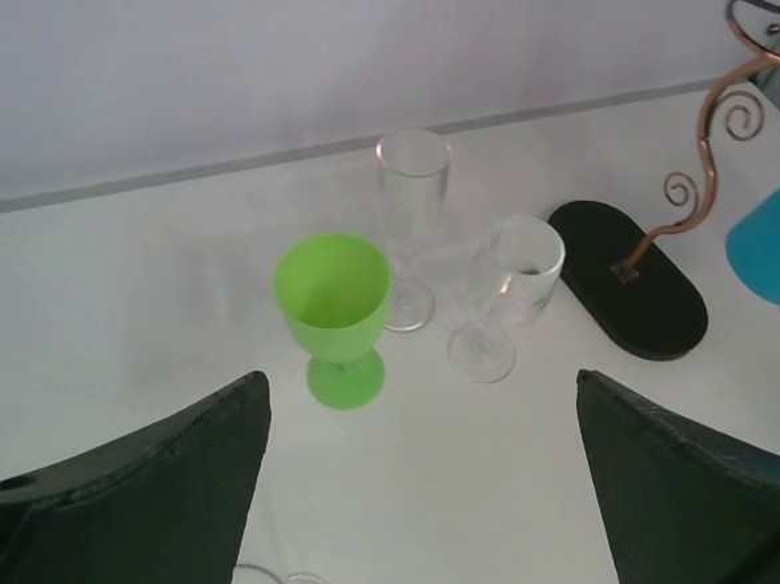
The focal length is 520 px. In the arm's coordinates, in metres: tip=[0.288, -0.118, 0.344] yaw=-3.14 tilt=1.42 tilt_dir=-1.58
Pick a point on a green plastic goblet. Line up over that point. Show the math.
Green plastic goblet: pixel (333, 278)
Spot straight below the gripper: (396, 548)
Gap right in the image ≈ -0.058 m
Gap up in the image ≈ 0.180 m
Image right, in the arm's axes = (cos(yaw), sin(yaw)) = (cos(-3.14), sin(-3.14)) = (-1.000, -0.002)
Image up, in the arm's axes = (-sin(yaw), cos(yaw)) = (0.002, -1.000)
Move = gap right × image right + gap up × image up = -0.058 × (-1.000, -0.002) + 0.180 × (0.002, -1.000) = (0.058, -0.180) m
Goal = tip + move = (0.288, -0.118) + (0.058, -0.180) = (0.346, -0.298) m
Distance to move = √(0.058² + (-0.180)²) = 0.189 m
Already lined up (within 0.02 m)? 0.189 ≥ 0.02, so no
